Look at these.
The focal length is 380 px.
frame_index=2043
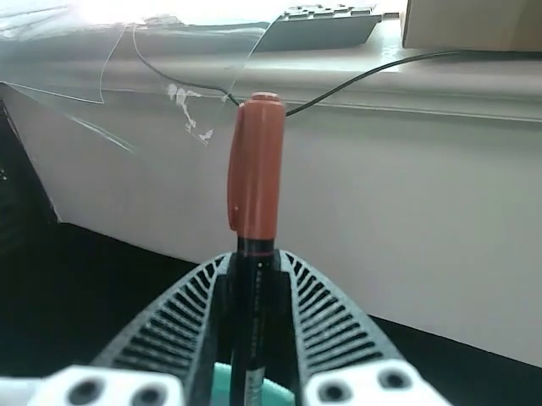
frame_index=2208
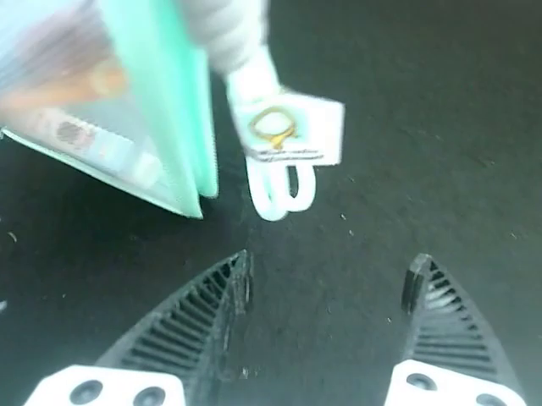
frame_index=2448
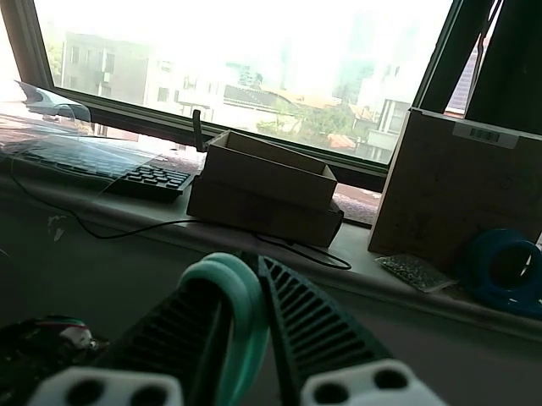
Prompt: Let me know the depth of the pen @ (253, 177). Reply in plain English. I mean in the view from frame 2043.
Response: Approximately 12.1 centimetres.

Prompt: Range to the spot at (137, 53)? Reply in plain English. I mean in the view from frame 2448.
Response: Maybe 91.8 centimetres.

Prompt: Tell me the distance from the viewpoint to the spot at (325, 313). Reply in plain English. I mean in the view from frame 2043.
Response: It's roughly 10.1 centimetres from the lens.

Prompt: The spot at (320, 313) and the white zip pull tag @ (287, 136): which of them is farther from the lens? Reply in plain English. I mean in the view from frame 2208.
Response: The farther one is the spot at (320, 313).

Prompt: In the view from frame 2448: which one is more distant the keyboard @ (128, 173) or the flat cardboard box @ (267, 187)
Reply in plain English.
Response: I'd go with the keyboard.

